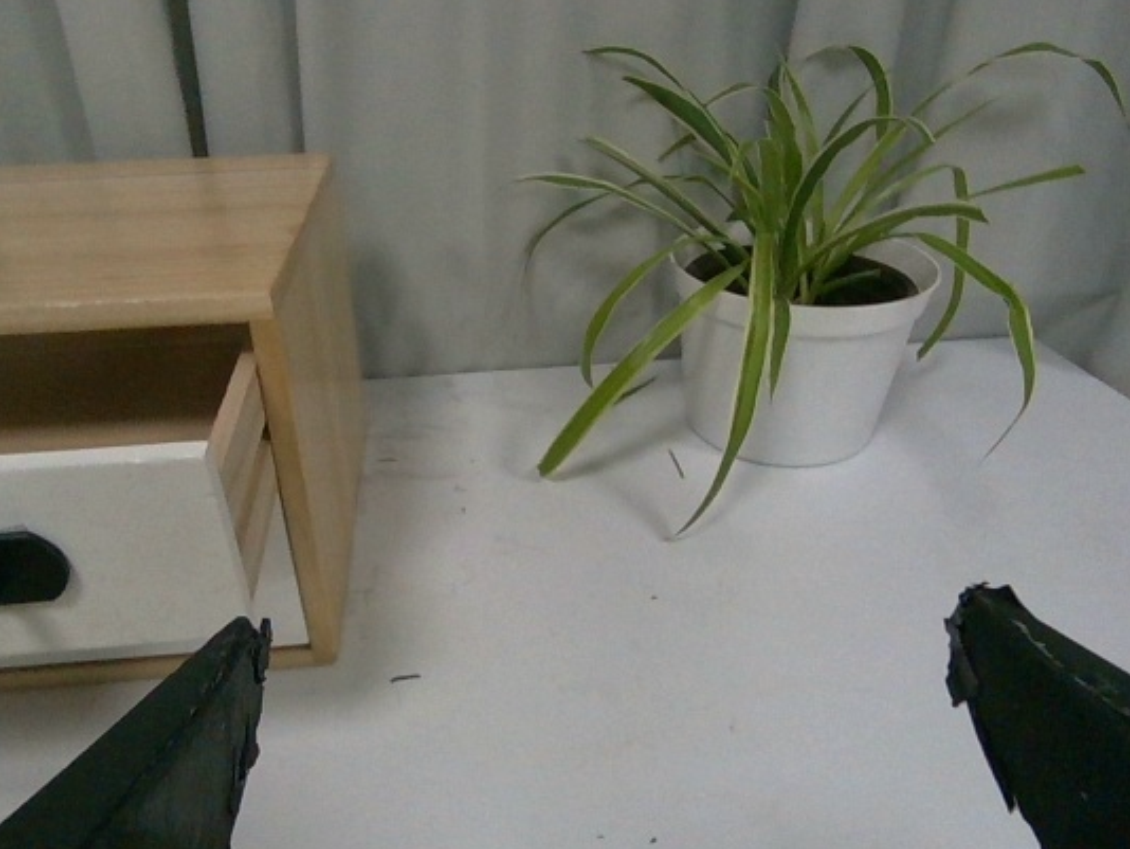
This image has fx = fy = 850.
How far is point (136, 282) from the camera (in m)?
0.353
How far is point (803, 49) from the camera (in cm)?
59.0
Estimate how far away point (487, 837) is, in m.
0.362
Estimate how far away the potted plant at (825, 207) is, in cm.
60.3
